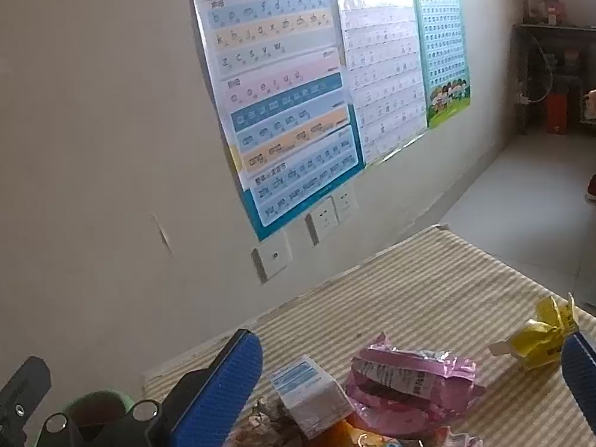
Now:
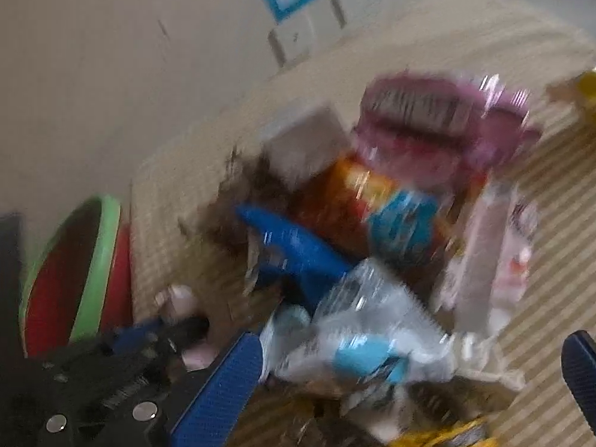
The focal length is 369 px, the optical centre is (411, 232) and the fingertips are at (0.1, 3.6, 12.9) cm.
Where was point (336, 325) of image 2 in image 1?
out of view
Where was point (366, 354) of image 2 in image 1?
out of view
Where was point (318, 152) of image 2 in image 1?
[328, 416]
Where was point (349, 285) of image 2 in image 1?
out of view
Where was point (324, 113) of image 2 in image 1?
[331, 388]
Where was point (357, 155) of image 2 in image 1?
[353, 414]
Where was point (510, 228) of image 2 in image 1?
out of view
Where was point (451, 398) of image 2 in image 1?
out of view
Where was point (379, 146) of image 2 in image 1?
[368, 405]
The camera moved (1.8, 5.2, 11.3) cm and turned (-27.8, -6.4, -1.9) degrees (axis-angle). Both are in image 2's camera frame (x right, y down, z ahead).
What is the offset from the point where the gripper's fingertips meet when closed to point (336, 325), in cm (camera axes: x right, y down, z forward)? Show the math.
Match in image 1: out of view, so can't triangulate
Depth ≈ 15.0 cm
Right of the camera ≈ -3.2 cm
Down from the camera ≈ 3.9 cm
From the fingertips = (right, down, depth) - fingertips = (-3.2, 3.9, 15.0) - (0.1, 3.6, 12.9) = (-3.3, 0.3, 2.1) cm
Between the fingers? no
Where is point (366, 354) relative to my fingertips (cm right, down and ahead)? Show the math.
Match in image 1: out of view, so can't triangulate
Depth ≈ 13.9 cm
Right of the camera ≈ -1.7 cm
Down from the camera ≈ 4.8 cm
From the fingertips = (right, down, depth) - fingertips = (-1.7, 4.8, 13.9) - (0.1, 3.6, 12.9) = (-1.8, 1.2, 1.0) cm
Between the fingers? maybe
